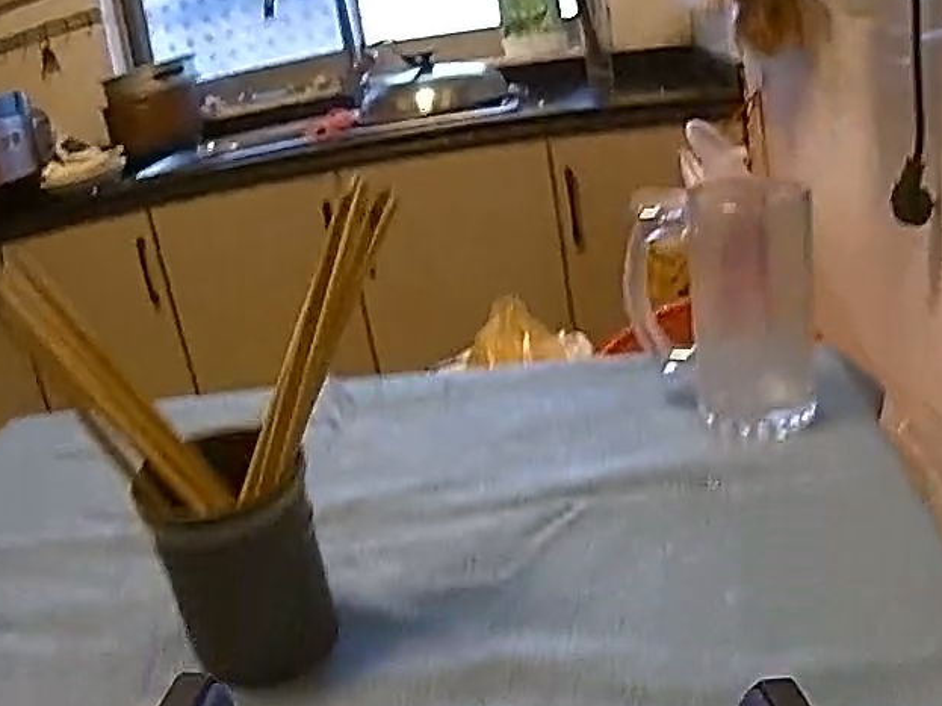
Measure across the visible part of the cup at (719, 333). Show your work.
Actual size ≈ 15.6 cm
Edge pixels: (716, 179), (722, 430)
Size in the image = √((722 − 716)² + (430 − 179)²) = 251 px
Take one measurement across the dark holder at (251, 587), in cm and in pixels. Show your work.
Actual size ≈ 6.8 cm
Edge pixels: (169, 584), (319, 553)
Size in the image = √((319 − 169)² + (584 − 553)²) = 153 px
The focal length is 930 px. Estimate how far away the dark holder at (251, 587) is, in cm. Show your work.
Depth = focal length × actual size / size in the image = 930 × 6.8 / 153 = 41.3 cm
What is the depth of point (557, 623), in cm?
42.2
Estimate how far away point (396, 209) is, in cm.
152.0
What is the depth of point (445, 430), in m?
0.613
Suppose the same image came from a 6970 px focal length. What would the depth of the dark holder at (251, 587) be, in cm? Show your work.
Depth = focal length × actual size / size in the image = 6970 × 6.8 / 153 = 309.8 cm
